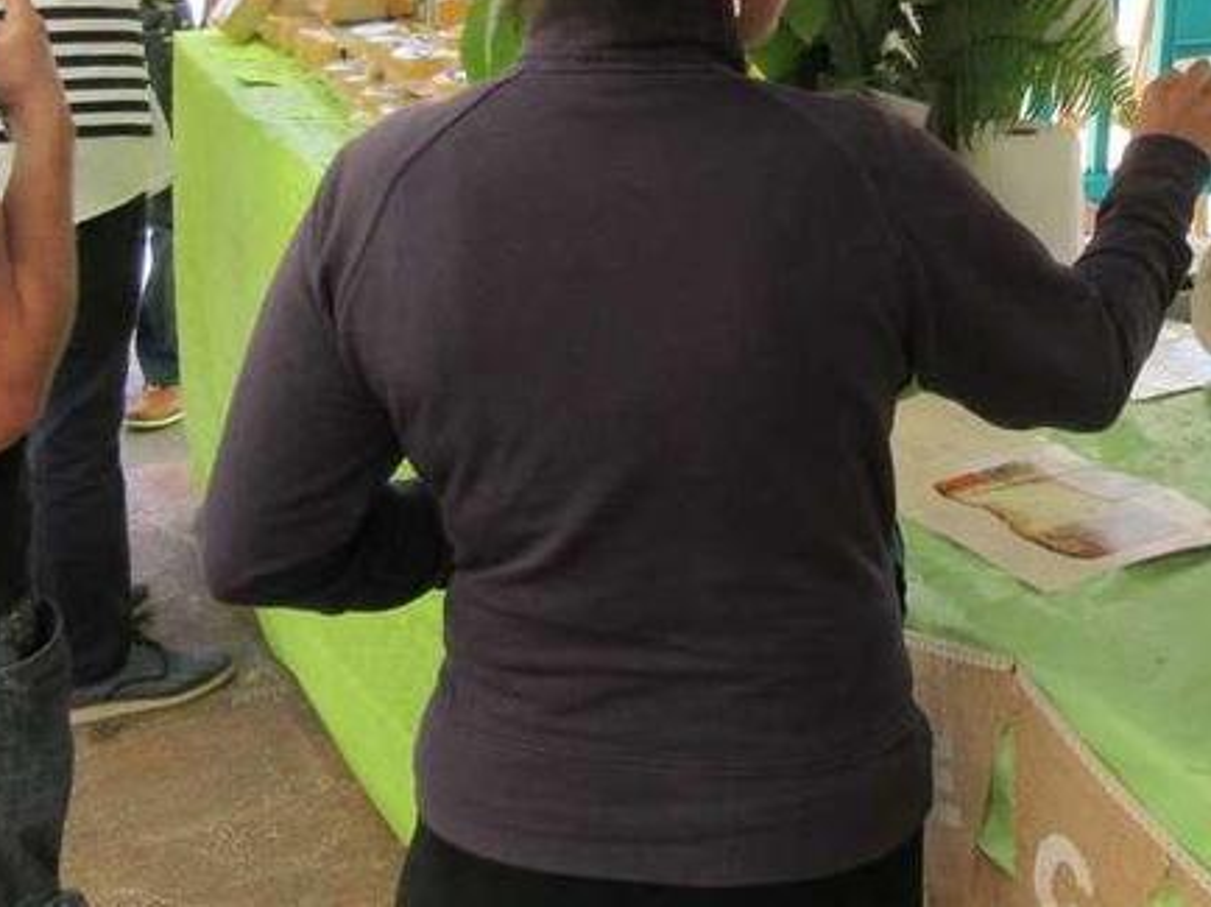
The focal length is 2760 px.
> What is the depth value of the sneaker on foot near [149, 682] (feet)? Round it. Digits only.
12
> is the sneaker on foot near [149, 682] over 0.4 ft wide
No
